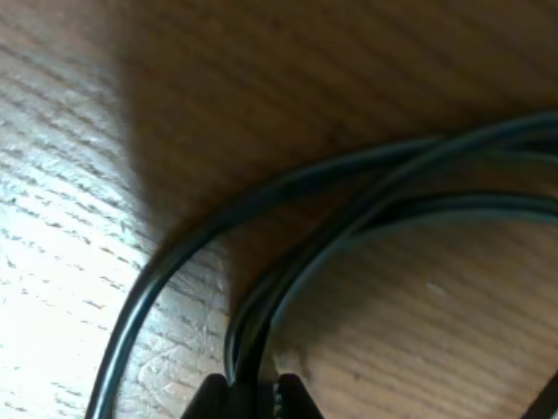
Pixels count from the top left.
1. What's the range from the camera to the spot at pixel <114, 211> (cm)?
About 8.9 centimetres
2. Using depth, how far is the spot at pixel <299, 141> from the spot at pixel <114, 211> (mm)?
About 34 millimetres
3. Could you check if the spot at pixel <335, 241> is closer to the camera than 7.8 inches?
Yes
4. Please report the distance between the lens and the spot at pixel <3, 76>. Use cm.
About 7.9 centimetres
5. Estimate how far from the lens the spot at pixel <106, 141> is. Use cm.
About 8.4 centimetres
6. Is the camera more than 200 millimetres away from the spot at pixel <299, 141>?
No
